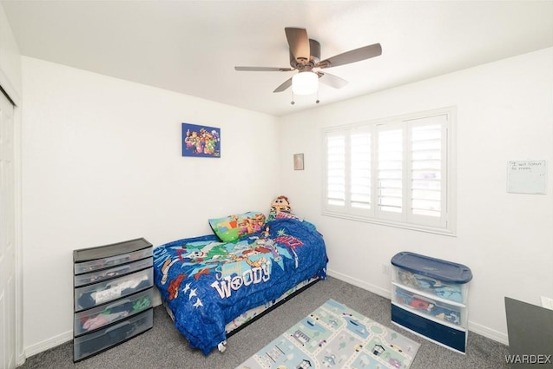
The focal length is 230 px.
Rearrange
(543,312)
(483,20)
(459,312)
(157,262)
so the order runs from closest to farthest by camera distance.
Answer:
(543,312) < (483,20) < (459,312) < (157,262)

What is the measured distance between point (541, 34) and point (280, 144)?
2.92 m

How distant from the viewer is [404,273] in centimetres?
222

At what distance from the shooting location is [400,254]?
7.91 ft

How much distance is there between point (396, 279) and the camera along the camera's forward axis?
226 cm

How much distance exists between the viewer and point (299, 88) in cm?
160

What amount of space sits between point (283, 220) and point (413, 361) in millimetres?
1964

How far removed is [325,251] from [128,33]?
3.01 meters

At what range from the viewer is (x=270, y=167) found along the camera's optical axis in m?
3.78

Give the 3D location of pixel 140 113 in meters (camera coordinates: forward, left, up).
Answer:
(2.41, 1.44, 0.75)

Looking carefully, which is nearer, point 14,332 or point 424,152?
point 14,332

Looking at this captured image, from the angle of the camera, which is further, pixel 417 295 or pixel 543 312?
pixel 417 295

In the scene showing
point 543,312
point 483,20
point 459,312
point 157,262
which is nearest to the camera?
point 543,312

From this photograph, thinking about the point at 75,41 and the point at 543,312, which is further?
the point at 75,41

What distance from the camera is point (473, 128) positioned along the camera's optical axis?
6.83 feet

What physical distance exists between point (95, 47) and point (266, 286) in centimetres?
244

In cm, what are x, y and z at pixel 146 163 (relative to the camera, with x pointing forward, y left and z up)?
(246, 140, 22)

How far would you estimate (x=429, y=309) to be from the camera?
204 cm

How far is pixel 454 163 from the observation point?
7.13 ft

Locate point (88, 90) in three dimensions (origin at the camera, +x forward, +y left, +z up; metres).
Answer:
(2.10, 1.72, 0.86)

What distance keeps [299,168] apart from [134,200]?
2230 mm

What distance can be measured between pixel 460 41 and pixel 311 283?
2797mm

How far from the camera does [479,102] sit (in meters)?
2.05
